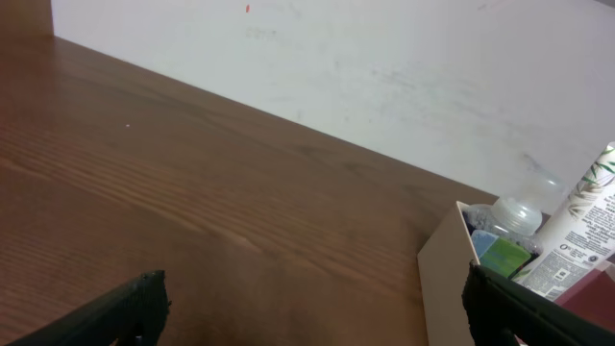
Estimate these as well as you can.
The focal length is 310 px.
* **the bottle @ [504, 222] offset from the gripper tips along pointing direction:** 17.7 centimetres
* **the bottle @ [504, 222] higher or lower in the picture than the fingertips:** higher
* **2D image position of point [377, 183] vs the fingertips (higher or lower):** higher
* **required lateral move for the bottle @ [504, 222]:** right
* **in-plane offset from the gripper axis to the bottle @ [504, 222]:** right 18.8 centimetres; down 10.1 centimetres
